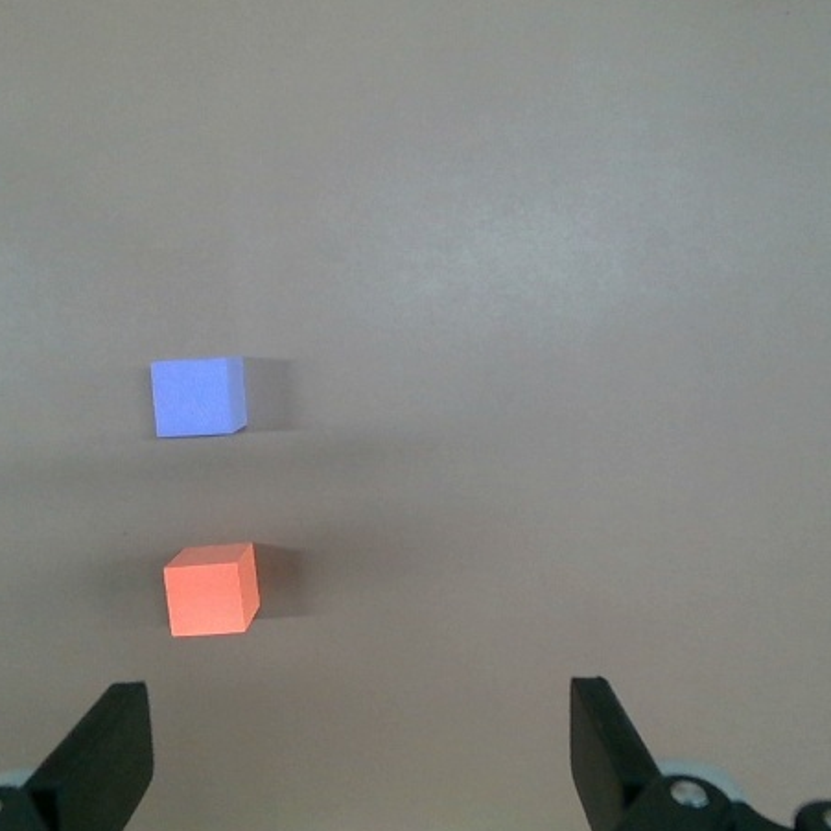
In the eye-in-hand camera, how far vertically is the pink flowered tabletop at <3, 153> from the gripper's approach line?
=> I don't see the pink flowered tabletop anywhere in the frame.
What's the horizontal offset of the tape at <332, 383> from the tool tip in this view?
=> I can't find the tape in this picture.
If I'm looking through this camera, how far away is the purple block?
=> Depth: 22.1 inches.
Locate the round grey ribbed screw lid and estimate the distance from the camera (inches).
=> I can't tell, because I don't see any round grey ribbed screw lid.
